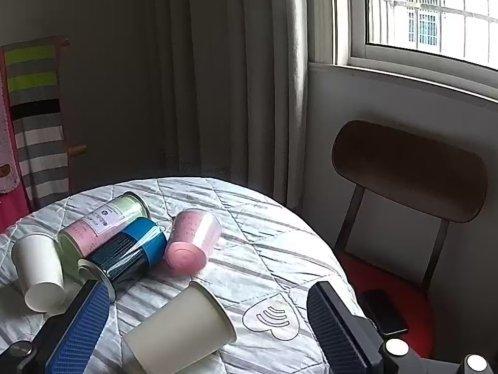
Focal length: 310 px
the pink cup at (196, 229) grip opening ... 5.7 centimetres.
the pink cup at (196, 229) longest visible dimension ... 9.0 centimetres.
3D distance between the pink cup at (196, 229) and the blue canister at (134, 249) ... 8.4 centimetres.
